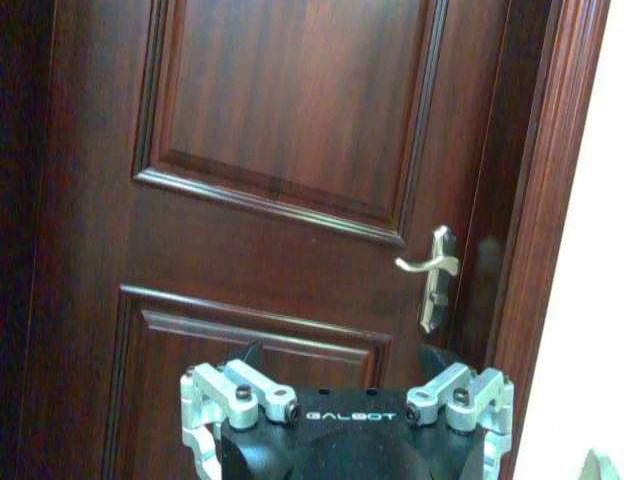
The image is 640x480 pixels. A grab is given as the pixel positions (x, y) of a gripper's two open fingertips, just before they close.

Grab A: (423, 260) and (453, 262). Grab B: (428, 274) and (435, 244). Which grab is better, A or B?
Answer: B

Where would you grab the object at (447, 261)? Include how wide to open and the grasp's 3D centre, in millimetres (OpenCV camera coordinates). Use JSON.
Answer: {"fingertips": [[420, 273], [421, 249]], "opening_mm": 32, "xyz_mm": [164, 23, 569]}

